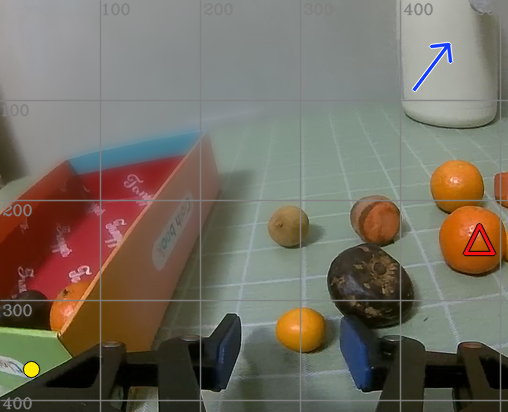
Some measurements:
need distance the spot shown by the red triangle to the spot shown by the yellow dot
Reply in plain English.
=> About 0.233 m.
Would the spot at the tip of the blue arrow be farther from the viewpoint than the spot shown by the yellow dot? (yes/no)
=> Yes
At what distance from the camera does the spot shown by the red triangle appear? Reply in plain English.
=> Roughly 0.159 m from the viewpoint.
